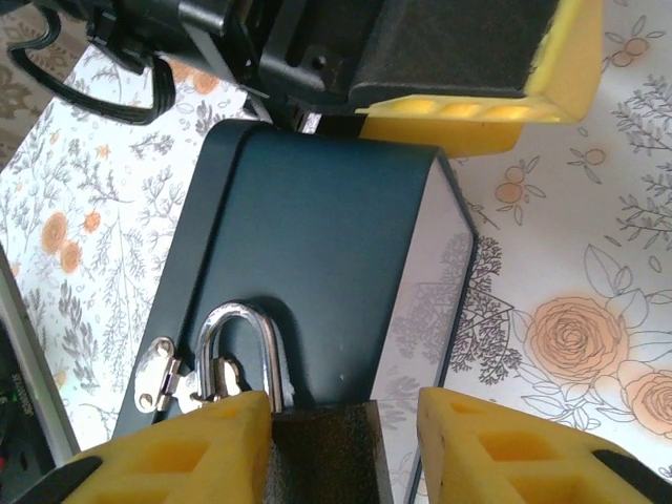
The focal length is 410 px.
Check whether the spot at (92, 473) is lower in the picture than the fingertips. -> Yes.
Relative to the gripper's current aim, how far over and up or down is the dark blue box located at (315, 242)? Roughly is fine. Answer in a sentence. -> It needs 0 inches to the left and 1 inch up.
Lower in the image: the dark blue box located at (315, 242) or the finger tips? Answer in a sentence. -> In the image, the finger tips appear lower than the dark blue box located at (315, 242).
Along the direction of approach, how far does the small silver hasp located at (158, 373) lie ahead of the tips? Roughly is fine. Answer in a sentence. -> It's 1 inch.
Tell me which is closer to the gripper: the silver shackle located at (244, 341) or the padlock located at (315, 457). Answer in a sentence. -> It's the padlock that's closer.
